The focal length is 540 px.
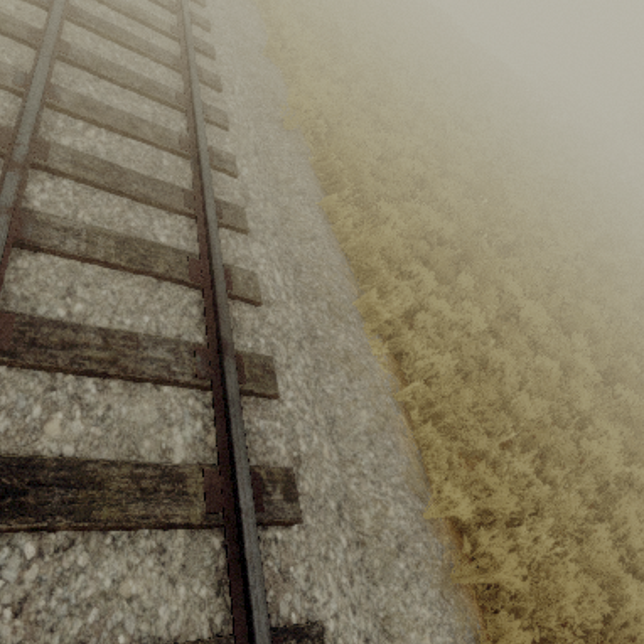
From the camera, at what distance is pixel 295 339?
526 cm

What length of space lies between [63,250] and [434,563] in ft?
12.6

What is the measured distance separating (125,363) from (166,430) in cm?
57

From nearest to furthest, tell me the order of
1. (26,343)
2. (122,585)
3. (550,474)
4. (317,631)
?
(122,585) → (317,631) → (26,343) → (550,474)

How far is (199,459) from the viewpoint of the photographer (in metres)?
3.82

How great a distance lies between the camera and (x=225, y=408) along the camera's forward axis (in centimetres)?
409

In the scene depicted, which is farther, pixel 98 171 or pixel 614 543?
pixel 614 543

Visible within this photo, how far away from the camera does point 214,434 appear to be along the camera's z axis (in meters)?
4.02

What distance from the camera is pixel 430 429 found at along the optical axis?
5.73 meters

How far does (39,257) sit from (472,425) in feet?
15.8

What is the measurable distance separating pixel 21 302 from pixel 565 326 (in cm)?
893

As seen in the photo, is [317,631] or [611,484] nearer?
[317,631]

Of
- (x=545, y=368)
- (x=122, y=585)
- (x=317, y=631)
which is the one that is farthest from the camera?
(x=545, y=368)

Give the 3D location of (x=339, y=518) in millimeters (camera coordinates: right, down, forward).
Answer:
(154, 1493, 4076)

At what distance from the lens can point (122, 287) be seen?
181 inches

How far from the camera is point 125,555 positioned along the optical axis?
3.19 m

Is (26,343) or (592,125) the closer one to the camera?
(26,343)

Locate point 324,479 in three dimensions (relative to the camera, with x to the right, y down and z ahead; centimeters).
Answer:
(4, 123, 422)

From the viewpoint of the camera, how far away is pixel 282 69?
11391mm

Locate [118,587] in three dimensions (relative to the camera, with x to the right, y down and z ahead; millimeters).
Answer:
(-1062, 1430, 3064)

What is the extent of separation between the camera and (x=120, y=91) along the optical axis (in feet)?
22.0

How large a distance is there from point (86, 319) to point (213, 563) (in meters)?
1.99
